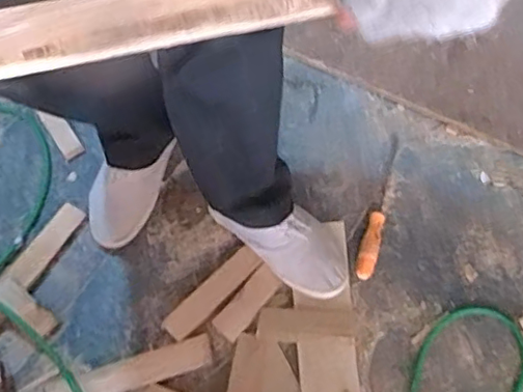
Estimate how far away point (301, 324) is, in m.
0.809
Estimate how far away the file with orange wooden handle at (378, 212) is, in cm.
92.2
